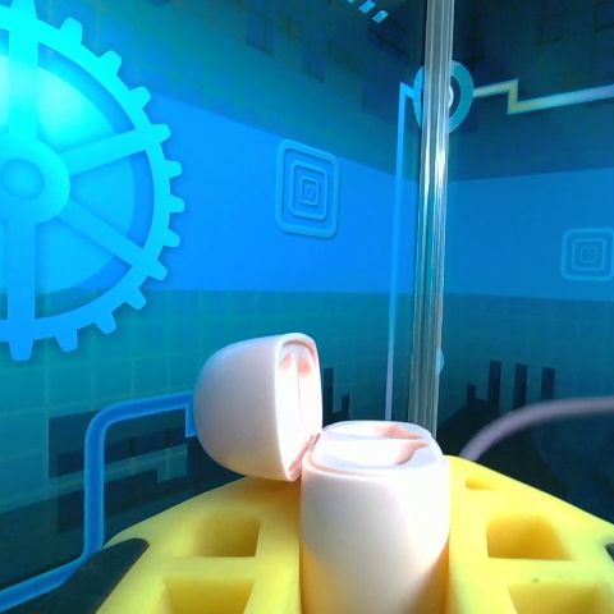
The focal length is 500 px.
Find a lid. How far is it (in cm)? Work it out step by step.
Pixel: (257, 390)
Opposite edges: (257, 339), (257, 476)
Span in pixels = 476 - 339 = 137 px
Real span ~ 1.9 cm
Depth = focal length * real span / span in pixels = 500 * 1.9 / 137 = 6.9 cm
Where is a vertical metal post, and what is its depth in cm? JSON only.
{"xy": [427, 297], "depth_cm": 85.5}
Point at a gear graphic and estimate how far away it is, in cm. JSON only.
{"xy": [24, 207], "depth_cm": 40.0}
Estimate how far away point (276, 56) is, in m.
0.598
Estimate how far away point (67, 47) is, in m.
0.418
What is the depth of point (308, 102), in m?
0.644
